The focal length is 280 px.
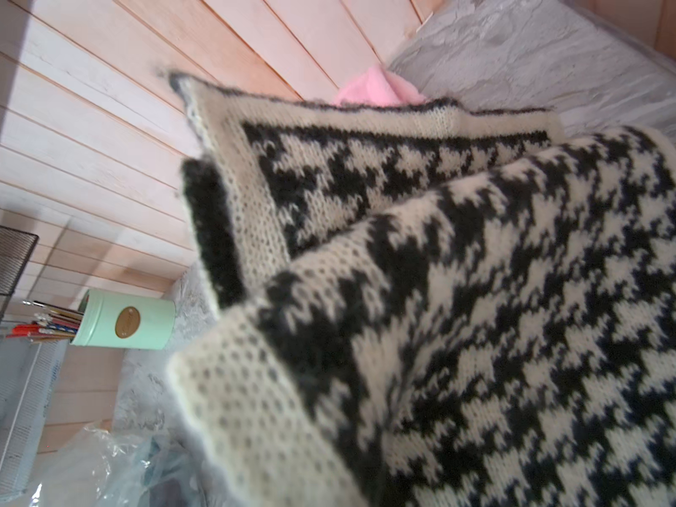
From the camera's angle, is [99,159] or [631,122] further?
[99,159]

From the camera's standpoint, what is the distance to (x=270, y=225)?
0.257 ft

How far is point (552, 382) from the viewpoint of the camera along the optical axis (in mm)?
127

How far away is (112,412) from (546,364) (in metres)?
1.072

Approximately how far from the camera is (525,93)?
9.99 inches

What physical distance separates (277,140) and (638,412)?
19.5 cm

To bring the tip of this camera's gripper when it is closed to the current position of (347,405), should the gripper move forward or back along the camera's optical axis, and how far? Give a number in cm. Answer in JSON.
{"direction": "back", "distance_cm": 4.4}

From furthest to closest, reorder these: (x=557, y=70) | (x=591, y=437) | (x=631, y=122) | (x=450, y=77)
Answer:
(x=450, y=77), (x=557, y=70), (x=631, y=122), (x=591, y=437)

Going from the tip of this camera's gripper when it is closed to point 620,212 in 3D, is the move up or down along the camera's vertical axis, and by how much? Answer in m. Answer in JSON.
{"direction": "up", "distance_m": 0.067}

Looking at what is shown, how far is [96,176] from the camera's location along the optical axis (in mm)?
482

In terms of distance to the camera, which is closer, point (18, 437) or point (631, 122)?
point (631, 122)

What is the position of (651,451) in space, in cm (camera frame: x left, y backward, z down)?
(-14.5, -13.0, 8.5)

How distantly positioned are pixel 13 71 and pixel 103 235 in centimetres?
30.8

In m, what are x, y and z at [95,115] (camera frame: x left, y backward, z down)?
(0.343, -0.405, -0.182)

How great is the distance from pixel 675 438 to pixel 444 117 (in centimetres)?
17.1

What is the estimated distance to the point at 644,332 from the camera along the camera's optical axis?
0.134 meters

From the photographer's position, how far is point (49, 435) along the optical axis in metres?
0.711

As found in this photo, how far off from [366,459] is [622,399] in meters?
0.155

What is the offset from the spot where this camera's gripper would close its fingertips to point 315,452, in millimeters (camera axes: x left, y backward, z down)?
(6, 48, -19)

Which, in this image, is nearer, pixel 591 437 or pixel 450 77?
pixel 591 437

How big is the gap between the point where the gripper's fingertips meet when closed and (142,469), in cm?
54.4

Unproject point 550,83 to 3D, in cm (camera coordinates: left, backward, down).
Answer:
(-18.6, -24.2, -13.9)

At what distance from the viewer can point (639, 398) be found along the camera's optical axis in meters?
0.133

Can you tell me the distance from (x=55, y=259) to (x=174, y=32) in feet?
1.862

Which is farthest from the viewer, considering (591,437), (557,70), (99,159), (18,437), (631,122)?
(18,437)

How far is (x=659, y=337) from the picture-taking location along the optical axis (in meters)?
0.133

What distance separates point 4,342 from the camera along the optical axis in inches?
26.20
